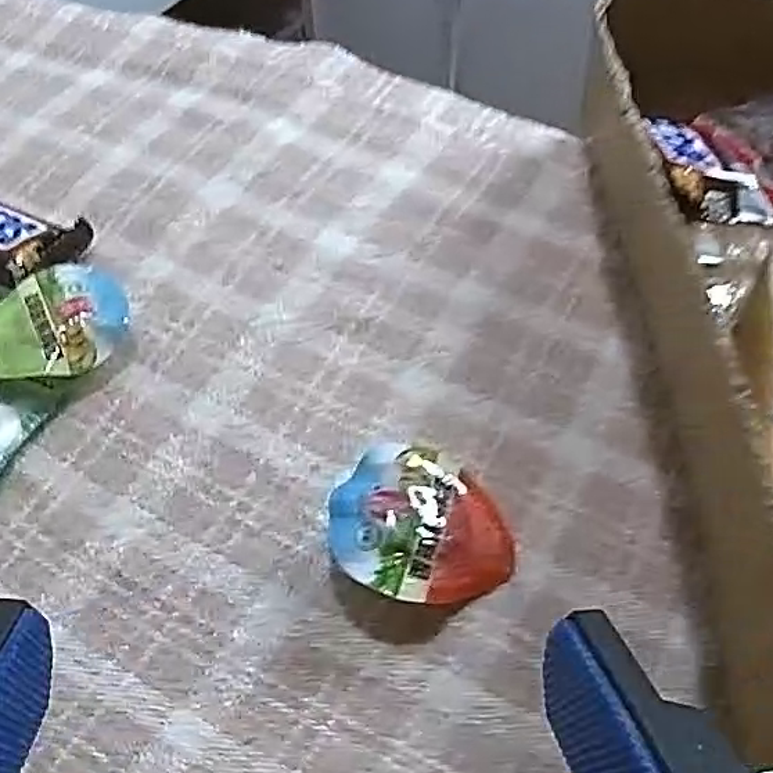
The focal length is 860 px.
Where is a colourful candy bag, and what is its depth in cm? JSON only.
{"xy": [412, 525], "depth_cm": 19.4}
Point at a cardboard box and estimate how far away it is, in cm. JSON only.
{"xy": [673, 50], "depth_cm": 26.5}
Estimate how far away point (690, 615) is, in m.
0.192
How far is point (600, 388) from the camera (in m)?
0.232
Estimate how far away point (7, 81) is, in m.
0.341
